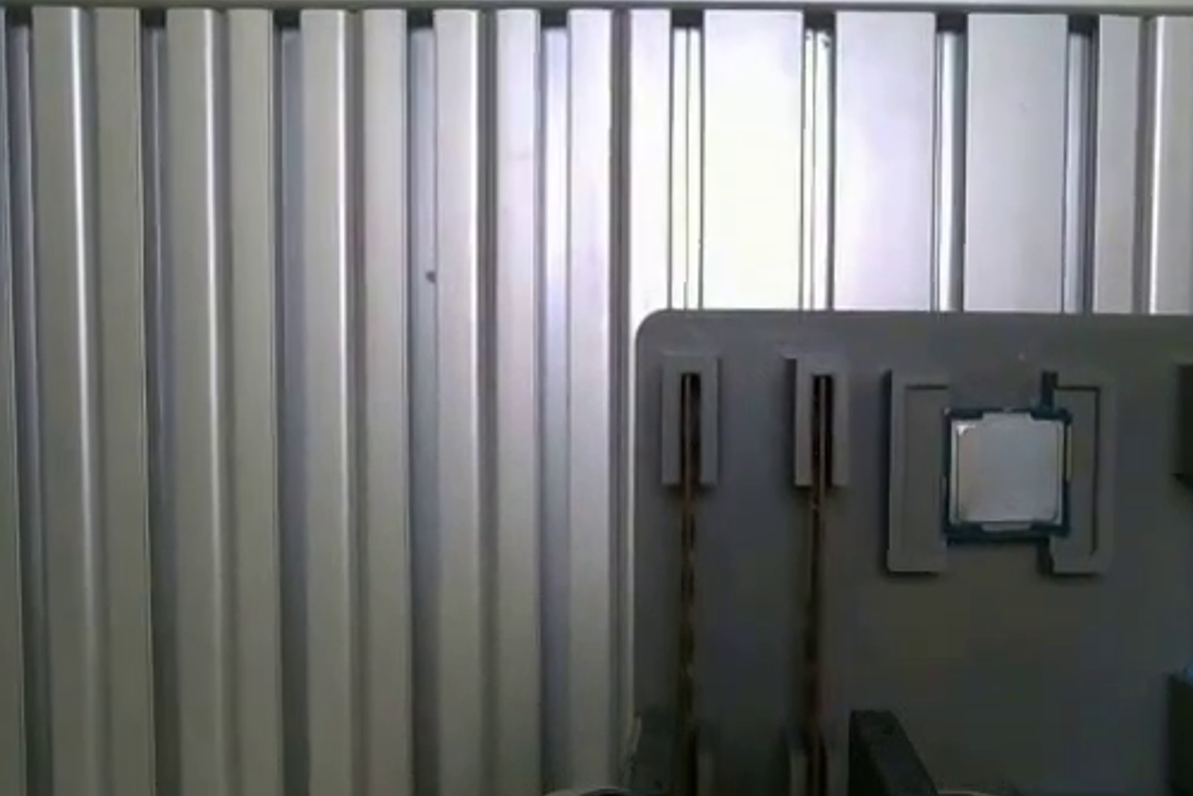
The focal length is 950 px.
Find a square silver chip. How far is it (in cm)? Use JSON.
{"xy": [1010, 460], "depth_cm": 26.5}
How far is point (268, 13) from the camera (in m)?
0.278
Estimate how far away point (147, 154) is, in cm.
28.0
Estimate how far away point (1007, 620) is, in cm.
27.9
